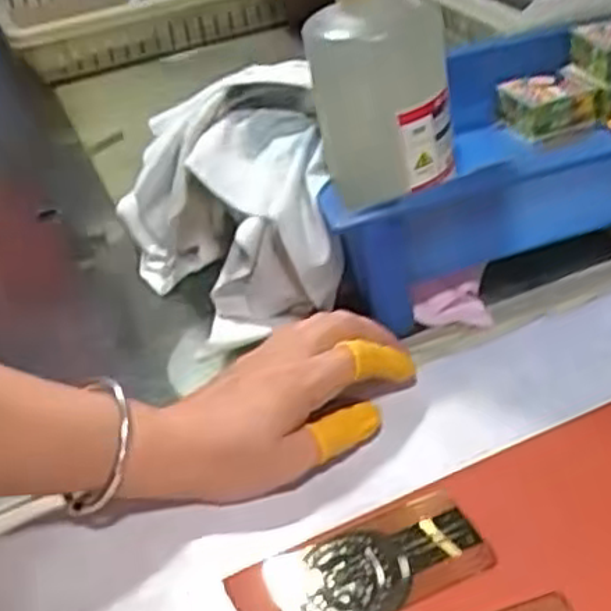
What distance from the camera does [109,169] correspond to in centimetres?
84.6

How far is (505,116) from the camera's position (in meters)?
0.628

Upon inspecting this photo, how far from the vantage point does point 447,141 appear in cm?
46.5

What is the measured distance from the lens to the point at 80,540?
1.376 feet

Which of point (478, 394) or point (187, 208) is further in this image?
point (187, 208)

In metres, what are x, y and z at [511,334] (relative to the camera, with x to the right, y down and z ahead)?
(0.118, 0.017, 0.488)

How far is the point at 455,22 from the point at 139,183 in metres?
0.400

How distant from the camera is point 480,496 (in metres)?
0.401

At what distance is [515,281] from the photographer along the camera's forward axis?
0.523 m

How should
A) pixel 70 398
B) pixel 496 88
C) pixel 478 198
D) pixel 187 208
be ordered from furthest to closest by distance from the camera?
pixel 496 88, pixel 187 208, pixel 478 198, pixel 70 398

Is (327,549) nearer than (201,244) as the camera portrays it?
Yes

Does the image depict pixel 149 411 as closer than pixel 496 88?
Yes

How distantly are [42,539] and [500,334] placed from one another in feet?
0.862

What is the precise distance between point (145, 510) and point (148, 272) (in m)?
0.229

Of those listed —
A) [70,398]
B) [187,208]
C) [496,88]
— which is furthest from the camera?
[496,88]

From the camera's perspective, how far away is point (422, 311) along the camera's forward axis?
1.682 ft

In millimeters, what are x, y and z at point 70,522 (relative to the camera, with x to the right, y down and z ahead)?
(-111, 104, 426)

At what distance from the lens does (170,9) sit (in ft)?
3.379

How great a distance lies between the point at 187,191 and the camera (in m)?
0.557

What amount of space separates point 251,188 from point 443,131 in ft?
0.438

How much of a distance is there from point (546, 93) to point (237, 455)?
0.363 metres

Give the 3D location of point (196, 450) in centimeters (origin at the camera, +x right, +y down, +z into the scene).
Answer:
(-5.0, 6.8, 41.3)

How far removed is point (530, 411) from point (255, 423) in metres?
0.147
